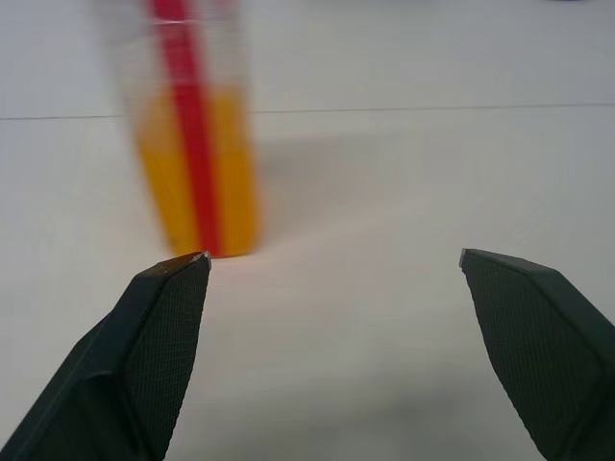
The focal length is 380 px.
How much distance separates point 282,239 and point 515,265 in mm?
105

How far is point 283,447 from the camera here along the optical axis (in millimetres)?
108

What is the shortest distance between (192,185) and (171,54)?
0.05 m

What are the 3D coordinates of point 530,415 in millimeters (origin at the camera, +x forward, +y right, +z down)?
(73, 43, 35)

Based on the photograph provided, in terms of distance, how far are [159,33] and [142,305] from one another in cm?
8.2

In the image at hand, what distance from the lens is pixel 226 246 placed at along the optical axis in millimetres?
164

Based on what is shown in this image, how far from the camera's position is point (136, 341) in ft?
0.20

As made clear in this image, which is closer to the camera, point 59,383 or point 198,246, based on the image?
point 59,383

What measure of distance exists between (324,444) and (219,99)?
0.373 feet

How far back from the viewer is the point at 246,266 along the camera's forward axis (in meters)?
0.16

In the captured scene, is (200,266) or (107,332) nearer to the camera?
(107,332)

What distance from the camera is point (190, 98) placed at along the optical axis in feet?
0.40

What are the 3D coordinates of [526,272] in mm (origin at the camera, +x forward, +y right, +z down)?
(77, 44, 8)

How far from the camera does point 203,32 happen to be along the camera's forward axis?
0.377 feet

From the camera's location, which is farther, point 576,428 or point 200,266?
point 200,266

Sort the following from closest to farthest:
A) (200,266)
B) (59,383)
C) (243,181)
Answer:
(59,383), (200,266), (243,181)

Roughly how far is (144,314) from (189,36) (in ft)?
0.29

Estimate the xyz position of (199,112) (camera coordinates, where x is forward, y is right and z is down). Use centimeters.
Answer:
(12.6, -3.7, -4.0)

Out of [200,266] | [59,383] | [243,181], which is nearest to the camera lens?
[59,383]

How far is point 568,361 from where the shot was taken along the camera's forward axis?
6.5 cm

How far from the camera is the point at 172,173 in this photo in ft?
0.45

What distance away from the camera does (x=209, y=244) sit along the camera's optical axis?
161mm

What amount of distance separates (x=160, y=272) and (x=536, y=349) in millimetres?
76
